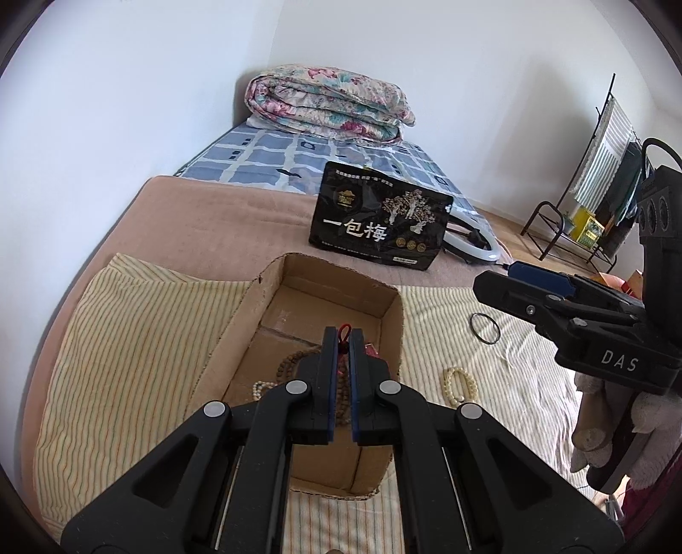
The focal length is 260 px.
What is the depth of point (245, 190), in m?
0.537
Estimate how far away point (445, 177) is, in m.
1.129
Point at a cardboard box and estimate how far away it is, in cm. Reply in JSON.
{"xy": [301, 295], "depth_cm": 36.5}
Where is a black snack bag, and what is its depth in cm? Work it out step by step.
Location: (375, 216)
Endpoints: (370, 259), (391, 177)
Size in pixels = sqrt((391 - 370)^2 + (259 - 177)^2) = 85 px
True size: about 15.0 cm
Depth = focal length * true size / size in pixels = 260 * 15.0 / 85 = 45.9 cm
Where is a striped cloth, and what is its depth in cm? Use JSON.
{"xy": [524, 389], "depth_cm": 32.9}
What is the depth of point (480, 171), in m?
1.666
